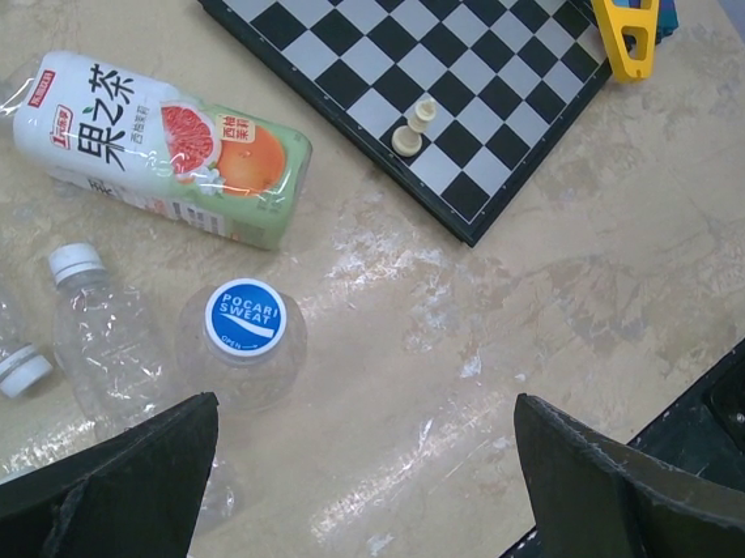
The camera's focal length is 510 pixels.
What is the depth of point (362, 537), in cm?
38.5
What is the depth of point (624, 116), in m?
0.548
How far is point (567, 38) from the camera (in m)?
0.519
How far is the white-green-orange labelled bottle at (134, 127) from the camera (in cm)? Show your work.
Actual size ≈ 8.3 cm
Edge pixels: (111, 195), (151, 79)
Size in pixels = √((151 − 111)² + (195 − 79)²) = 123 px
Depth = focal length × actual size / size in pixels = 510 × 8.3 / 123 = 34.4 cm
